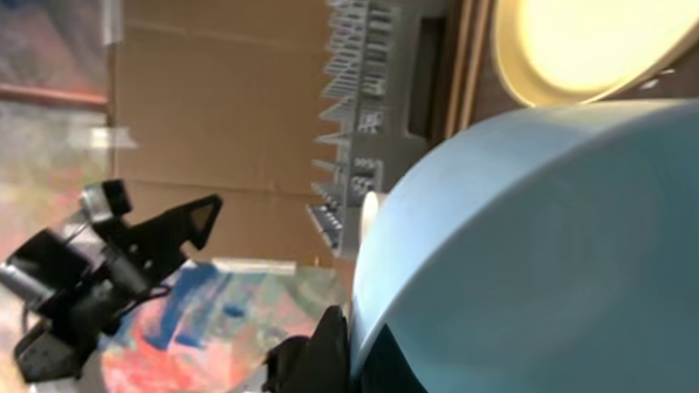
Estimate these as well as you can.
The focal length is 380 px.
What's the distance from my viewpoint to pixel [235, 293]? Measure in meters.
1.047 meters
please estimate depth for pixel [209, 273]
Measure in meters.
1.024 meters
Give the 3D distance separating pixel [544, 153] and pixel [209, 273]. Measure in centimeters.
106.6 centimeters
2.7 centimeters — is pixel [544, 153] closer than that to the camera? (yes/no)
No
